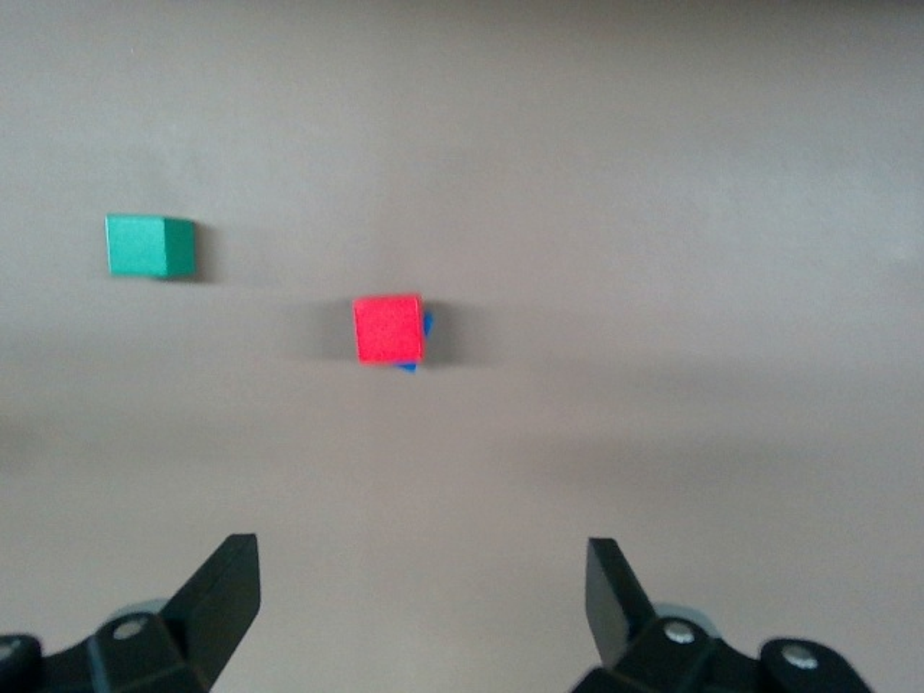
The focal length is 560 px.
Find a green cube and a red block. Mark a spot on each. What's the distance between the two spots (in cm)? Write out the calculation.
Green cube: pixel (149, 246), depth ≈ 46.1 cm
Red block: pixel (390, 321), depth ≈ 44.3 cm
Offset across the image ≈ 21.3 cm
Depth offset = 46.1 − 44.3 = 1.8 cm
Total distance = √(offset across the image² + depth offset²) = √(21.3² + 1.8²) = 21.4 cm
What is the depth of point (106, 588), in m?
0.564
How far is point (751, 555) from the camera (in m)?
0.565
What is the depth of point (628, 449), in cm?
54.5
